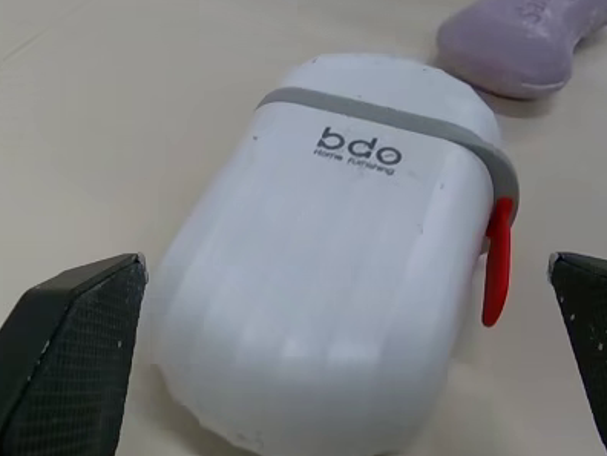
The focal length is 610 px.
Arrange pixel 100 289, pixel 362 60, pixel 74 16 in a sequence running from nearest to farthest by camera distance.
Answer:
pixel 100 289
pixel 362 60
pixel 74 16

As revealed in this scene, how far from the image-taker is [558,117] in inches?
8.63

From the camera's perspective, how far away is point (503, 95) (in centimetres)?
22.3

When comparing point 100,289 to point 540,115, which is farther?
point 540,115

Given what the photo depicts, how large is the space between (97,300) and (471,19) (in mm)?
186

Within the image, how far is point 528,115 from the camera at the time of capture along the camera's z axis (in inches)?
8.63

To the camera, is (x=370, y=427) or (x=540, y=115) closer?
(x=370, y=427)

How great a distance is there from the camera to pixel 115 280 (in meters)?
0.09

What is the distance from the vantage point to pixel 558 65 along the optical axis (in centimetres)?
20.8

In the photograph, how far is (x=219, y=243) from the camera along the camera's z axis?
0.13 meters

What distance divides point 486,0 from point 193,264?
6.48 inches

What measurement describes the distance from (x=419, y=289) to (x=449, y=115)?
54 millimetres

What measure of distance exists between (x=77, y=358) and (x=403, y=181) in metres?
0.08

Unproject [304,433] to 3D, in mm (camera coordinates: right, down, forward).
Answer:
(0, 38, 110)

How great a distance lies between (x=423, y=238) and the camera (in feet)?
0.41

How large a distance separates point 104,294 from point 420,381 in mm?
60

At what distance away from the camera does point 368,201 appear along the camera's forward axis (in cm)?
13.1

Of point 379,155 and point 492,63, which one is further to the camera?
point 492,63

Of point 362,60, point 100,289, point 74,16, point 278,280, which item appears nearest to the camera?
point 100,289

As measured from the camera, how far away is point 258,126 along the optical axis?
155 mm

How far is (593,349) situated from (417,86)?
91 millimetres

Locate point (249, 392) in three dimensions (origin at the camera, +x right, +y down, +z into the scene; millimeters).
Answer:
(-10, 30, 109)

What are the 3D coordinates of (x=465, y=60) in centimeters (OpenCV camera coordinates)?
(5.8, -6.0, 21.9)
